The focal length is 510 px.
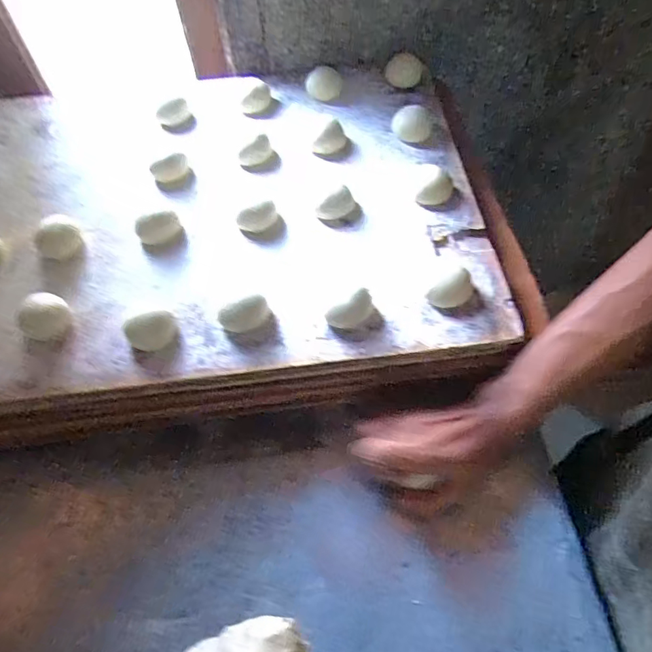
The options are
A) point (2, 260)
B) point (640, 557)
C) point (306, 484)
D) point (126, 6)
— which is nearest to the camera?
point (640, 557)

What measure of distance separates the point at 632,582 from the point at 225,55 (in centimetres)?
72.1

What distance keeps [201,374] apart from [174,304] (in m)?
0.082

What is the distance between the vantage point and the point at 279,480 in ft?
1.494

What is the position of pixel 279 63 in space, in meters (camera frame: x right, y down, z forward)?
(-0.062, -0.352, 0.679)

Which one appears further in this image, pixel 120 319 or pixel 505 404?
pixel 120 319

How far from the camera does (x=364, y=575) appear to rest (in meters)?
0.413

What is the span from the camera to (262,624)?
1.253 ft

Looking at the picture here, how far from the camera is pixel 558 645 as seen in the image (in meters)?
0.378

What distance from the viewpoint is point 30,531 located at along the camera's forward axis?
0.458 m

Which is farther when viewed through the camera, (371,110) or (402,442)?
(371,110)

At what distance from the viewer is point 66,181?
1.914ft

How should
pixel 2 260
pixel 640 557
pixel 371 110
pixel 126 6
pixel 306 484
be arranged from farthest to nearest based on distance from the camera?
pixel 126 6
pixel 371 110
pixel 2 260
pixel 306 484
pixel 640 557

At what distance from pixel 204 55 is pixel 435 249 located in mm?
461

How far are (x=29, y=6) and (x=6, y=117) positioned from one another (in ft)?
0.544

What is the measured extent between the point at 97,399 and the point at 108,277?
0.126 meters

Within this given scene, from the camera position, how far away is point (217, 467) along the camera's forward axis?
46.8 cm

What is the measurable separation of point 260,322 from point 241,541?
0.188 m

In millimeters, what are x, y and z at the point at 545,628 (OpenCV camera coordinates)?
(167, 230, 384)

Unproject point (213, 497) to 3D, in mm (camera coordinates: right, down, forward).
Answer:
(-100, 153, 452)

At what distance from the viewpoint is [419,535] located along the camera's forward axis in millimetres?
425

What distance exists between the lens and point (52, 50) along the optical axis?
730 mm
